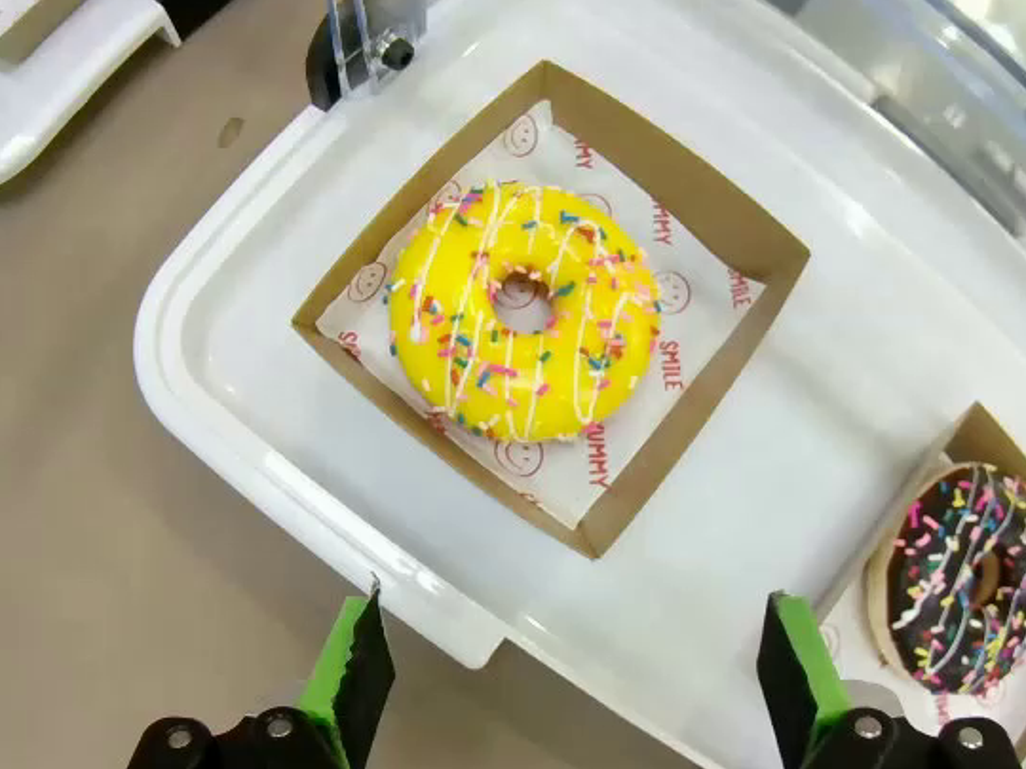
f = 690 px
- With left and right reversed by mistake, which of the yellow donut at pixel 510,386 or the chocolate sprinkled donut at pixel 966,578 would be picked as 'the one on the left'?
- The chocolate sprinkled donut.
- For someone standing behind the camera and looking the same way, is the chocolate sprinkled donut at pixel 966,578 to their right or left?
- Right.
